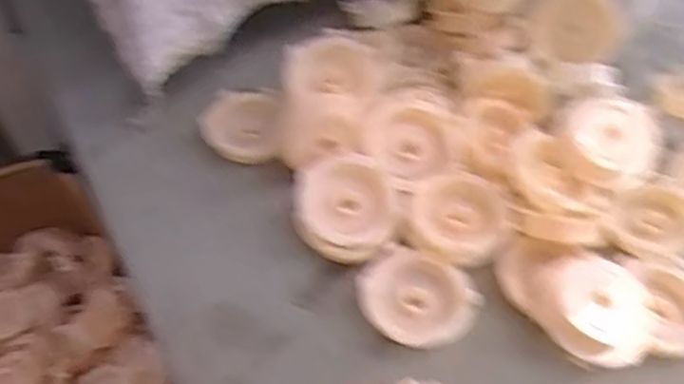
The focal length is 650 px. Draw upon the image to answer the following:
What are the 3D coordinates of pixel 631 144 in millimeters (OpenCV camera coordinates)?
(183, -30, 411)

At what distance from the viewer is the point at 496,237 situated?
1.228 feet

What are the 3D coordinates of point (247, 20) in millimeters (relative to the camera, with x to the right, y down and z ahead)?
(-71, -129, 489)

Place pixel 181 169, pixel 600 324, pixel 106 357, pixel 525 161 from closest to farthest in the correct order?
pixel 600 324 < pixel 525 161 < pixel 181 169 < pixel 106 357

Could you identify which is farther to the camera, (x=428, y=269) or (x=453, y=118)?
(x=453, y=118)

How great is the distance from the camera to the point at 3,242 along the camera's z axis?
88.5cm

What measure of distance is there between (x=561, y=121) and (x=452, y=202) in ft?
0.29

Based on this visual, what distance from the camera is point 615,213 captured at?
0.40 m

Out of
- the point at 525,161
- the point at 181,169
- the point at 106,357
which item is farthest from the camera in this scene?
the point at 106,357

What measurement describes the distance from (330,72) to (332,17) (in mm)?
116

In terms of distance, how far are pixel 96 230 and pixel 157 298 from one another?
22.53 inches

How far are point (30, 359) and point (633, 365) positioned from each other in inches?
28.36

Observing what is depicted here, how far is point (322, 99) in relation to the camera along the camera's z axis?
40.4 centimetres

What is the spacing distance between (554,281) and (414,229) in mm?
83

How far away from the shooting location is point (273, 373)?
34.3 centimetres

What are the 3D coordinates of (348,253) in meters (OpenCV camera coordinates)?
(0.004, 0.036, 0.378)

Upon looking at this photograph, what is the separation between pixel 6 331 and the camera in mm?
821

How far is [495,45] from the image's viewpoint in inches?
18.81

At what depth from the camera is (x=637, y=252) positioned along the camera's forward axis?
0.38m

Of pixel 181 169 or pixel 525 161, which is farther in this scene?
pixel 181 169

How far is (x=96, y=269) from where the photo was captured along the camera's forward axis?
888 mm

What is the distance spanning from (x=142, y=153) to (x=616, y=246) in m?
0.31

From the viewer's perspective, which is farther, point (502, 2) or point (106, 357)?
point (106, 357)
